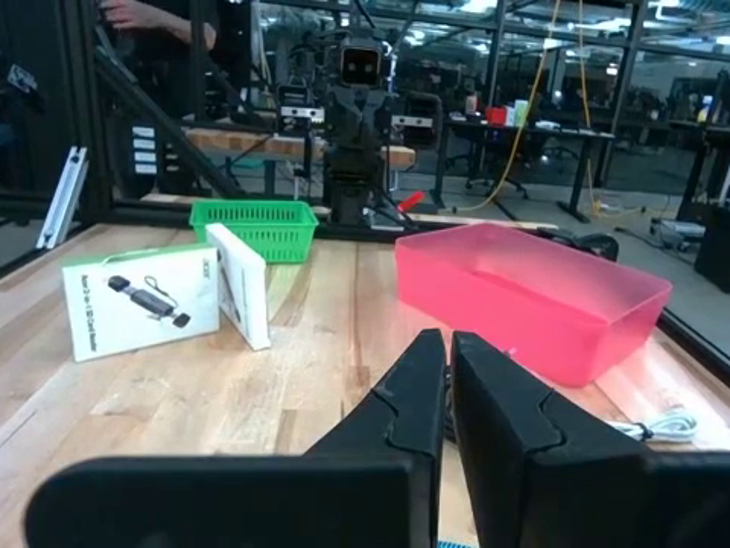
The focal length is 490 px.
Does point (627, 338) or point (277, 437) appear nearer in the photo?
point (277, 437)

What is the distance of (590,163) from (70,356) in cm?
490.1

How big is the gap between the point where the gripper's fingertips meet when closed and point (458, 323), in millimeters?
408

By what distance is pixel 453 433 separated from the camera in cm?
34.6

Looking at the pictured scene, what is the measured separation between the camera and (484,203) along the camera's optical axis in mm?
4207

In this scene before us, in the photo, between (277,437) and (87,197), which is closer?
(277,437)

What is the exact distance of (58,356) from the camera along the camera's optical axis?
0.427 meters

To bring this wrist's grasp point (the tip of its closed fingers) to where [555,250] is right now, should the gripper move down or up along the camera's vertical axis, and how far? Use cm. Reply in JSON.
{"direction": "up", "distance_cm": 4.7}

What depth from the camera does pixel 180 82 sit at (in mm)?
1871

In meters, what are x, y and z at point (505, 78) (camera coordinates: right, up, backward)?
(1.249, 1.730, -4.248)

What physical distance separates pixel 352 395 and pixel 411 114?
1.149 feet

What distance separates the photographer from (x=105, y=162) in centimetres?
72.0

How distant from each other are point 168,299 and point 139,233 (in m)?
0.326

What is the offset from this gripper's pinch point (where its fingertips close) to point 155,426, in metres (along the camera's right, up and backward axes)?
(-0.164, -0.088, -0.248)

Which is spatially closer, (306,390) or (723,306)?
(306,390)

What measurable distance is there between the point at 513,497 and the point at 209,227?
0.477 m

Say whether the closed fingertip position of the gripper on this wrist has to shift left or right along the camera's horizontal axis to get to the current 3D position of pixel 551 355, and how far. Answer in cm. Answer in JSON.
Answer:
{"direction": "right", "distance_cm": 14.4}

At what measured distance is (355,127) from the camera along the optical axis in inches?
22.37

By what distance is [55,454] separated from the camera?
0.328m

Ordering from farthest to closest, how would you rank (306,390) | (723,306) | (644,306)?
(723,306) → (644,306) → (306,390)

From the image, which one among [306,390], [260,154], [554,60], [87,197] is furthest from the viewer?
[554,60]

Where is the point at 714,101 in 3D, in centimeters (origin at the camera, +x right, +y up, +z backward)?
(265.5, 131.5, -348.4)

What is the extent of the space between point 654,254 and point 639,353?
3.514 metres

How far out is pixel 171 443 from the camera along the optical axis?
0.341 meters

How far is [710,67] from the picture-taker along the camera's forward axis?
14.184 feet

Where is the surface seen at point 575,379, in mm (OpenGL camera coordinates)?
(184, -92, -416)

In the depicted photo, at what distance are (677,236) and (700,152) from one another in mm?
664
